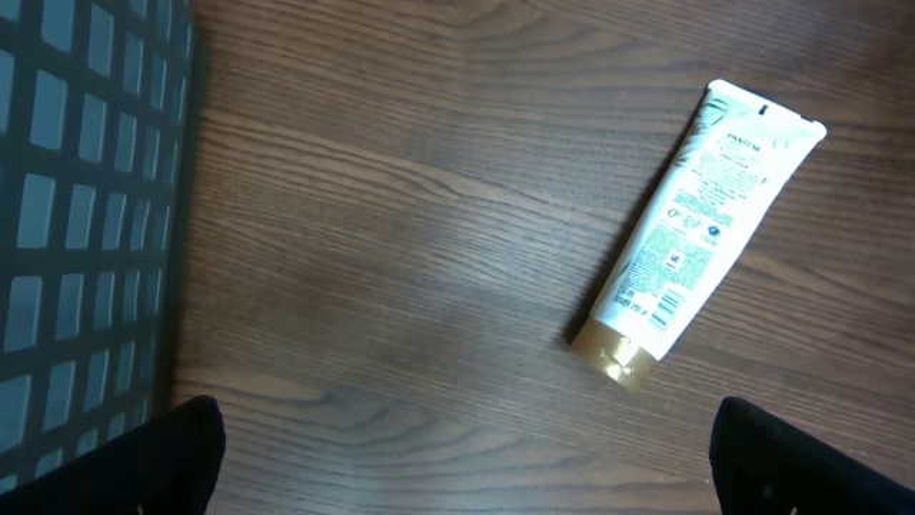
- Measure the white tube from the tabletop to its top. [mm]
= 46
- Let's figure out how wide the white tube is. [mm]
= 61
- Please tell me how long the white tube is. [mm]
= 201
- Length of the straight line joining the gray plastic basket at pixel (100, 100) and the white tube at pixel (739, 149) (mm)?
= 340
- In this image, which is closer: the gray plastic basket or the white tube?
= gray plastic basket
